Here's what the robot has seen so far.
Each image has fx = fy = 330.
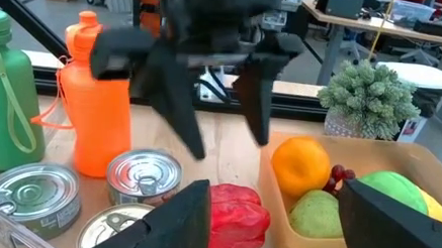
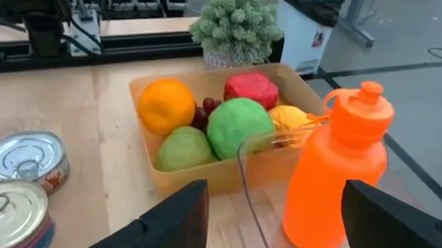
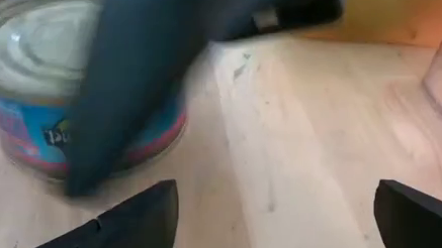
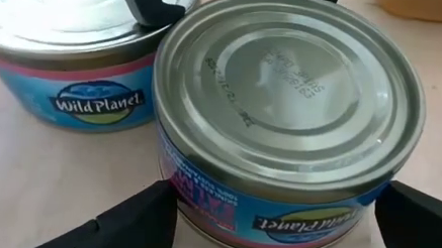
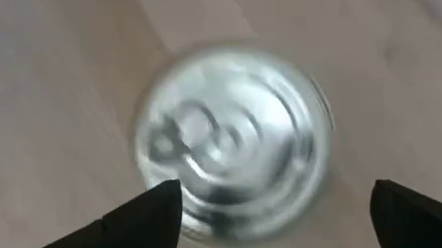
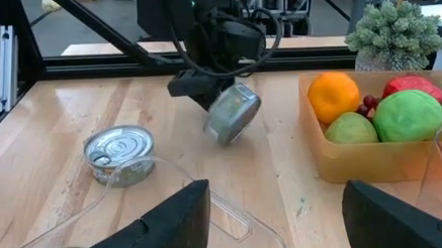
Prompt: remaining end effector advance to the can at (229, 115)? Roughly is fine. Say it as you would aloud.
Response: thirty centimetres

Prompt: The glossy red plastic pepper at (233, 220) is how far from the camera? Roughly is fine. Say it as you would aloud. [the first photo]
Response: thirty-one centimetres

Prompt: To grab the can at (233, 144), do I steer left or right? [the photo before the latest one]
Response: left

